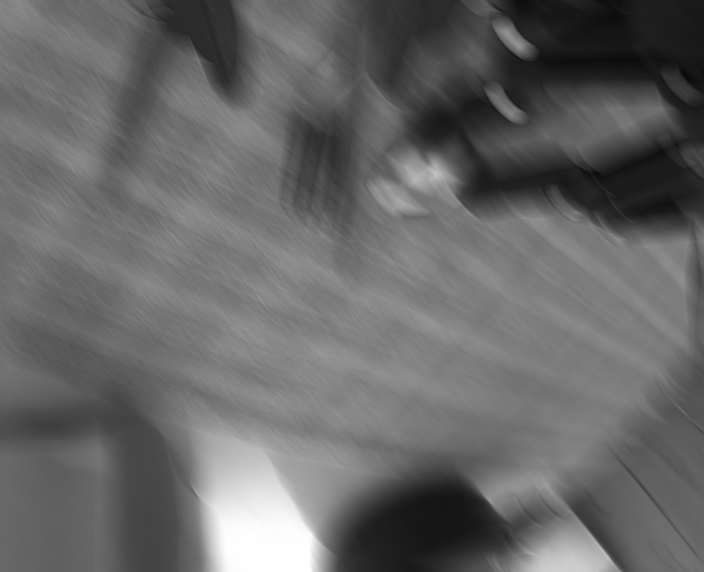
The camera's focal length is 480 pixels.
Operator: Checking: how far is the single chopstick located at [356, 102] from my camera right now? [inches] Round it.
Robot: 7 inches.
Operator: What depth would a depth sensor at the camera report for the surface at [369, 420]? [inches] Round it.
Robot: 11 inches.
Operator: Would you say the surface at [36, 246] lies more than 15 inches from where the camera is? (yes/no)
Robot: No.
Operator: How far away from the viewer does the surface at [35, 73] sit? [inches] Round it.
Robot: 5 inches.
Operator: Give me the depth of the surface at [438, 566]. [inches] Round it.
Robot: 11 inches.
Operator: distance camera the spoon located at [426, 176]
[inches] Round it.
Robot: 8 inches.
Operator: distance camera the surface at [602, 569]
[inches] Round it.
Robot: 17 inches.
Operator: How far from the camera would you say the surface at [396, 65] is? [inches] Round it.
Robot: 4 inches.
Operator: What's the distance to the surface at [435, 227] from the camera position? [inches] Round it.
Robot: 9 inches.
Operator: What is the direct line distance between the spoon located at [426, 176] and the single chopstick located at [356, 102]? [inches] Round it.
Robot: 2 inches.
